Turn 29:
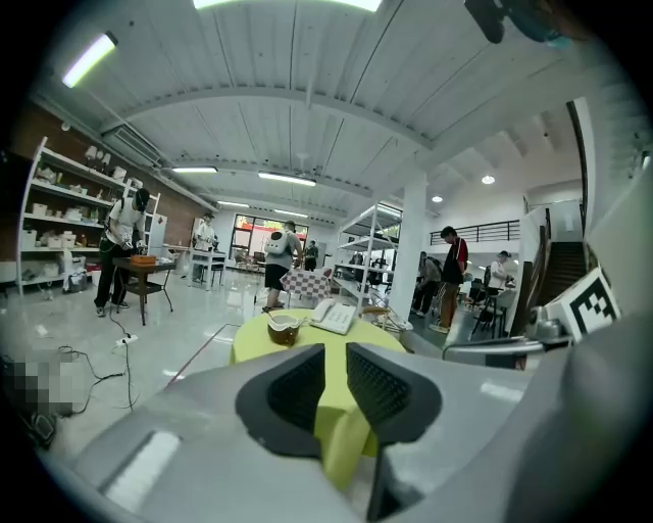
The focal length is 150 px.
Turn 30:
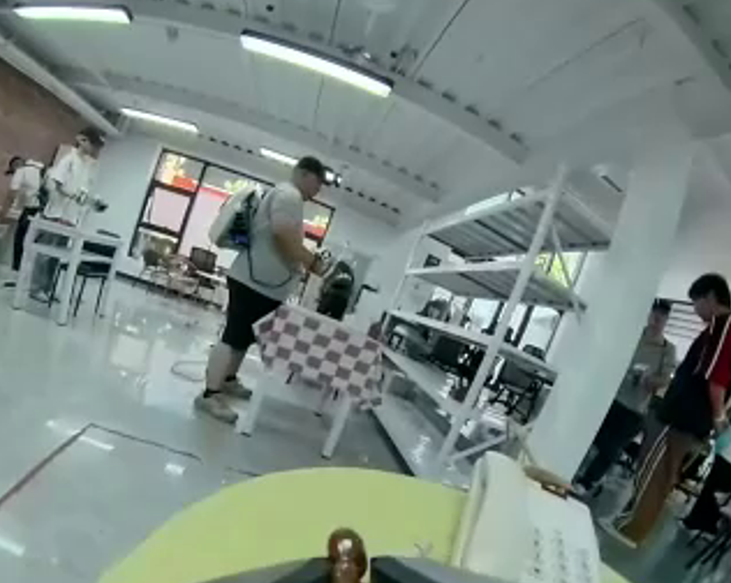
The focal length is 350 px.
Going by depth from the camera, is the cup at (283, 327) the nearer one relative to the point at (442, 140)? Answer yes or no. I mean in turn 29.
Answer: yes
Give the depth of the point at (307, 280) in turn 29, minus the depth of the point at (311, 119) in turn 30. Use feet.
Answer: -5.6 feet
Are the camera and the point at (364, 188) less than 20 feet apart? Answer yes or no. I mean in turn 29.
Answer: yes
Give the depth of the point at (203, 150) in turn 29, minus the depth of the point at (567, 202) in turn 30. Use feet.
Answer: 1.6 feet
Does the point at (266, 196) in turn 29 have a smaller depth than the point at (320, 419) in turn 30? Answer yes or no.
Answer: no
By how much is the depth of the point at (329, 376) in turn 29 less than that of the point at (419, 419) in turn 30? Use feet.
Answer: 8.3 feet
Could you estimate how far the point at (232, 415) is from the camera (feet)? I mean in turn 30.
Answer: 5.9 feet
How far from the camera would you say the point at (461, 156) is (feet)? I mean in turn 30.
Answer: 11.6 feet
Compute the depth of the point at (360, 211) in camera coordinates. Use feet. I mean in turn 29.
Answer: 13.1 feet
